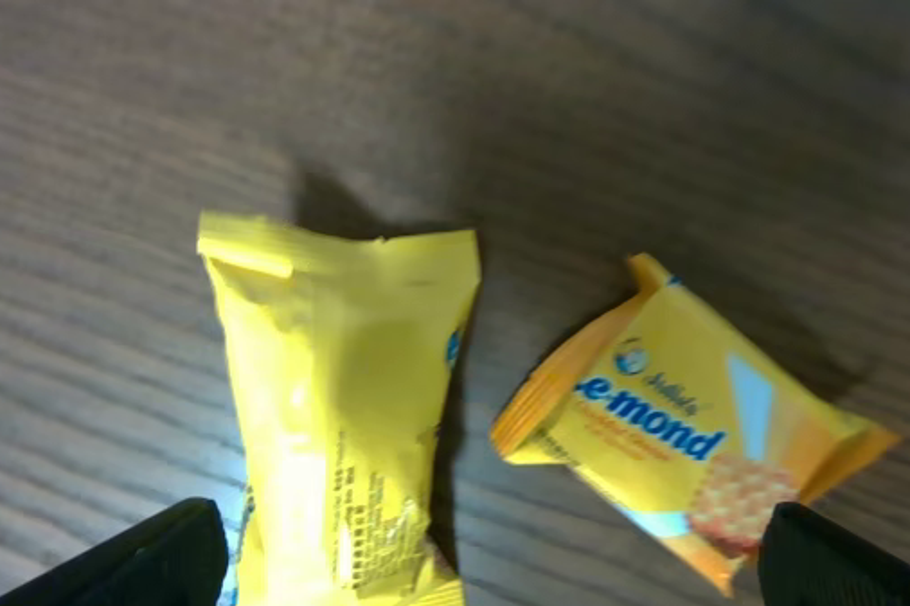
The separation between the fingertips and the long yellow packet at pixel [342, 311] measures 6 centimeters.
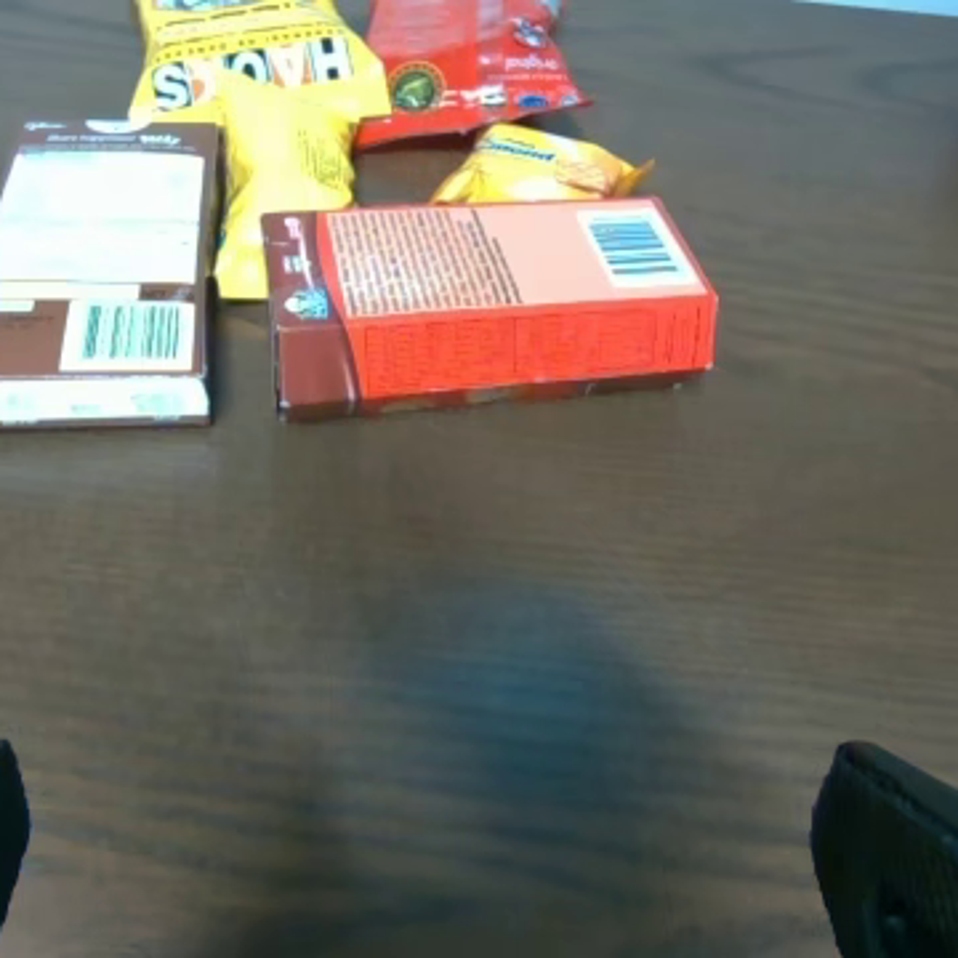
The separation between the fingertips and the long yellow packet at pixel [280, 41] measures 37 centimeters.
